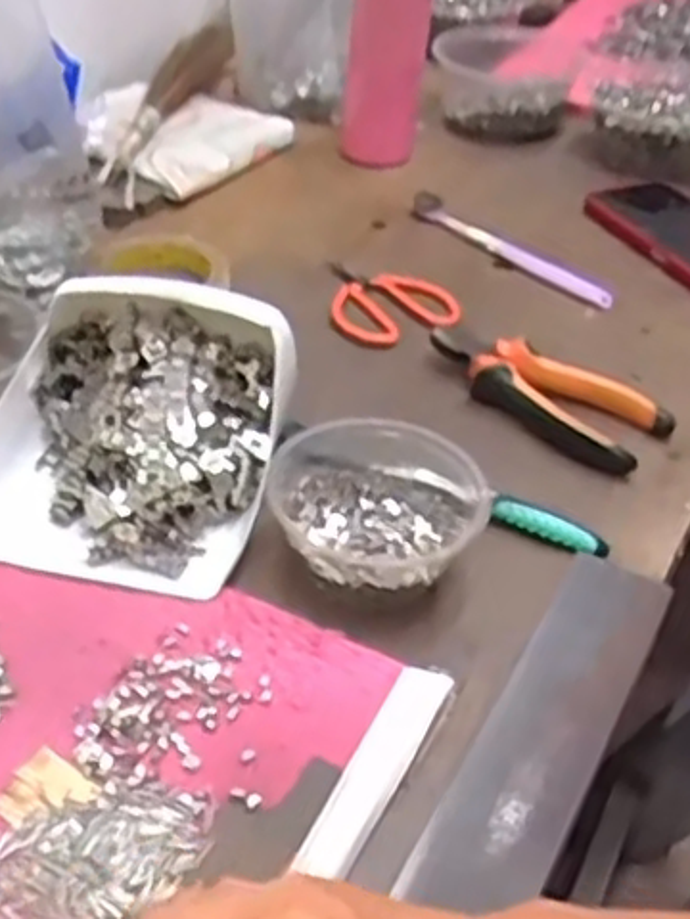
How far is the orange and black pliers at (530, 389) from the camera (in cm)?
65.9
